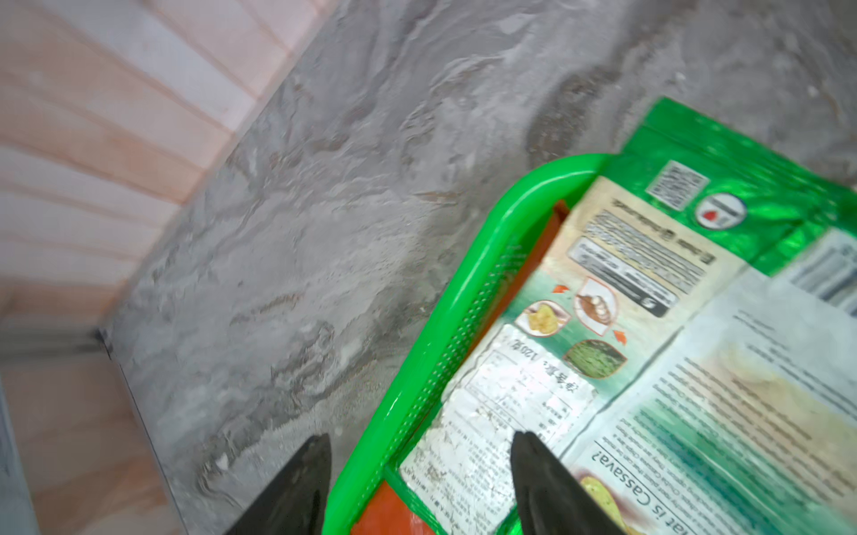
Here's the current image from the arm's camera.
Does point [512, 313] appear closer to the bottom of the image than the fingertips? No.
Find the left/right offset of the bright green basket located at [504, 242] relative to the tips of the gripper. 5.4 cm right, more or less.
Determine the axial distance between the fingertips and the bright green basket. Around 12.1 cm forward.
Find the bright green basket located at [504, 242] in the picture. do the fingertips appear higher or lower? In the picture, the fingertips appear lower than the bright green basket located at [504, 242].
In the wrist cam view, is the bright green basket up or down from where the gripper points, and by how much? Around 1.6 cm up, I think.
